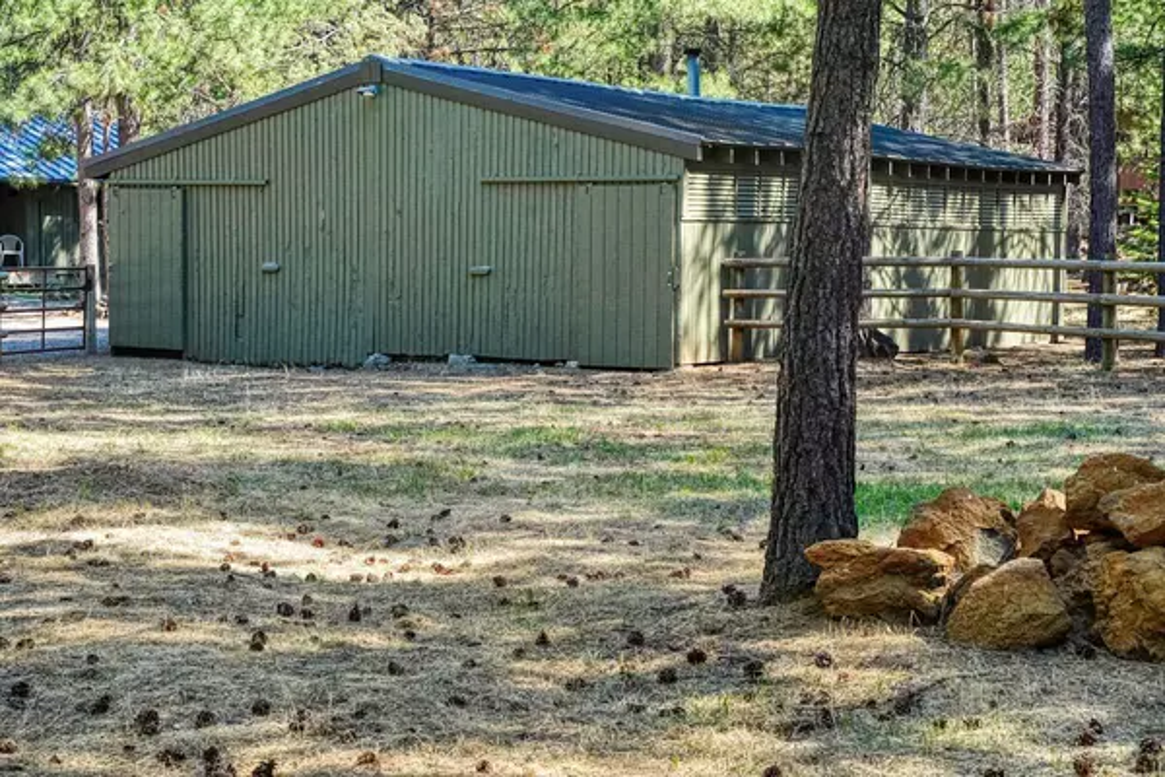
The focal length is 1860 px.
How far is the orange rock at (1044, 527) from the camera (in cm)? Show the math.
Opposite edges: (1044, 488), (1044, 554)
Physical size: about 25.9 cm
Size in the image = 554 - 488 = 66 px
Depth = focal length * physical size / size in the image = 1860 * 25.9 / 66 = 729.9 cm
